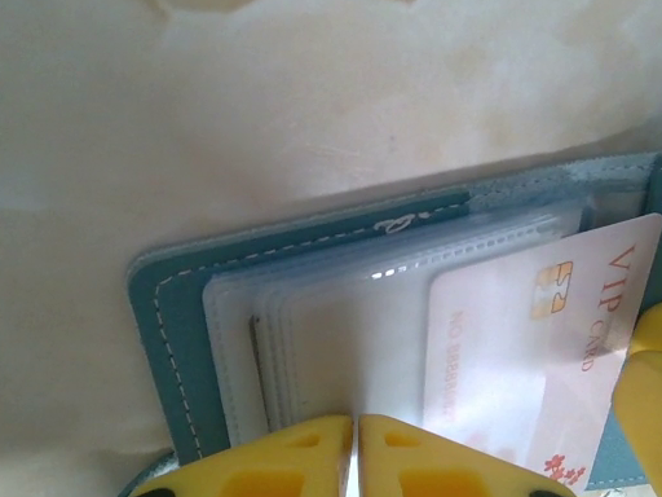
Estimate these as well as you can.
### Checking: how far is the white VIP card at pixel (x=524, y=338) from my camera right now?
3.9 inches.

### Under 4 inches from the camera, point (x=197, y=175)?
Yes.

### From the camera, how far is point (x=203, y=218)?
3.0 inches.

